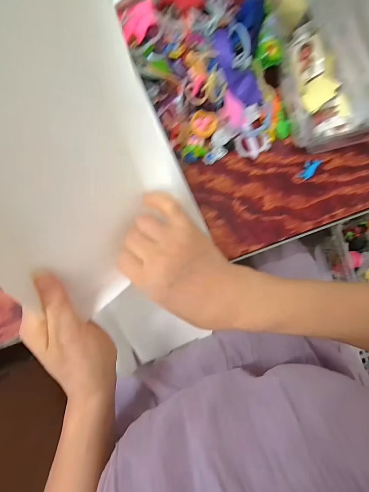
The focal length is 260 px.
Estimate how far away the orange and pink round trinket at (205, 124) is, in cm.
34.4
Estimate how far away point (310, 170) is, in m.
0.35
